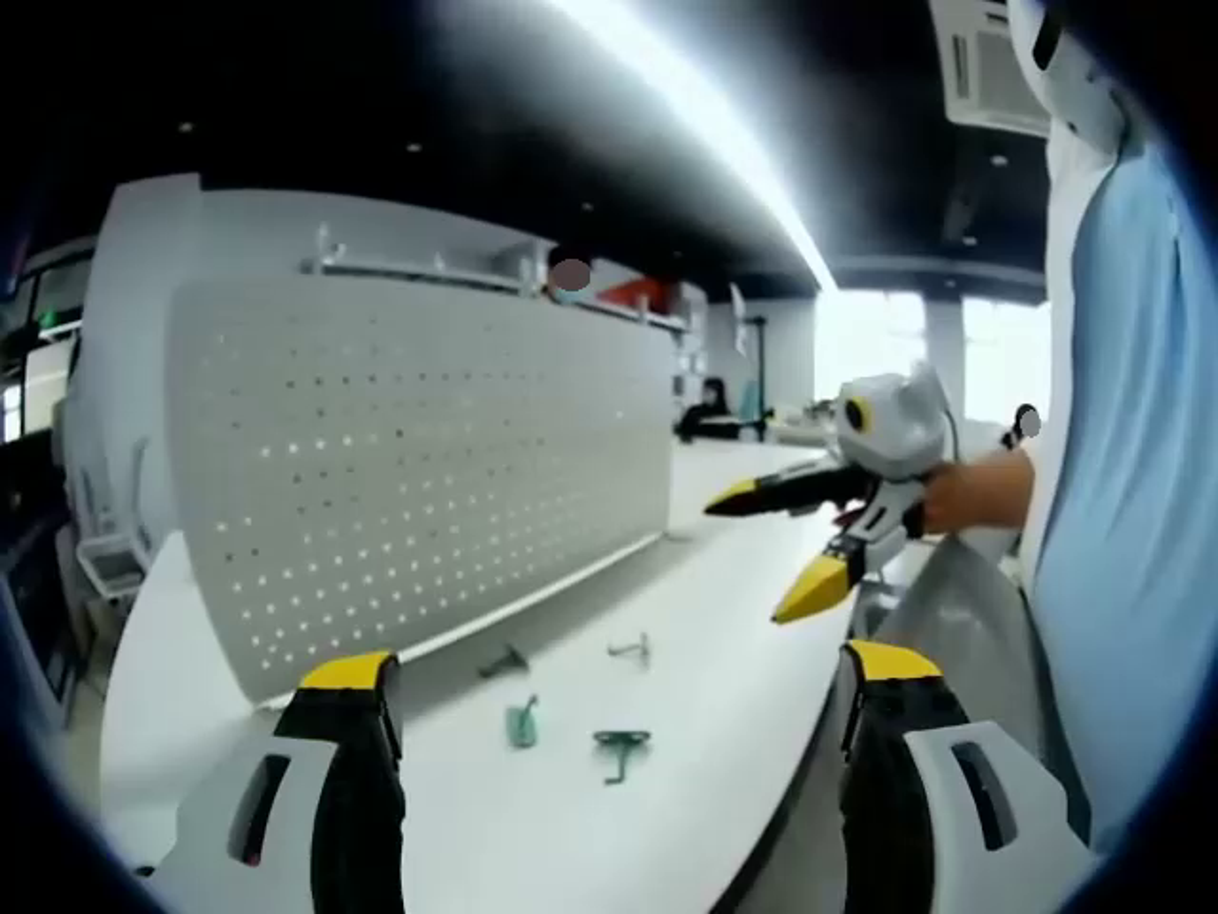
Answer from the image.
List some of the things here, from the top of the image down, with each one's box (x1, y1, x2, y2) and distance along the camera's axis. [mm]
white pegboard: [167, 276, 672, 701]; 304 mm
green hook: [506, 695, 539, 748]; 272 mm
green hook: [594, 731, 651, 785]; 264 mm

